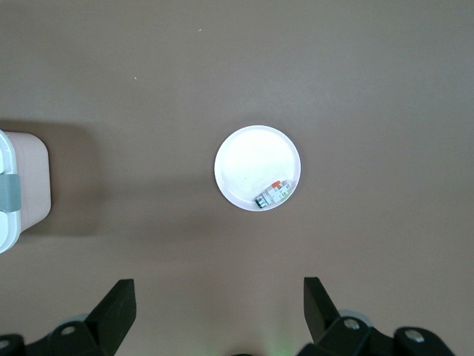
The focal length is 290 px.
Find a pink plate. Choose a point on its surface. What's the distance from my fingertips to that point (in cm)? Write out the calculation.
Where the fingertips would meet: at (219, 283), depth ~ 16.4 cm
Pink plate: at (248, 160), depth ~ 62.7 cm
Forward = object depth - fingertip depth = 62.7 - 16.4 = 46.3 cm
Right of the fingertips ~ 3.2 cm
Down from the fingertips ~ -10.0 cm
Total distance = sqrt(forward**2 + right**2 + down**2) = sqrt(46.3**2 + 3.2**2 + (-10.0)**2) = 47.5 cm
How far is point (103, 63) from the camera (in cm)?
60.0
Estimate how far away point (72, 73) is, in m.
0.604
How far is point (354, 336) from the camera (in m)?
0.098
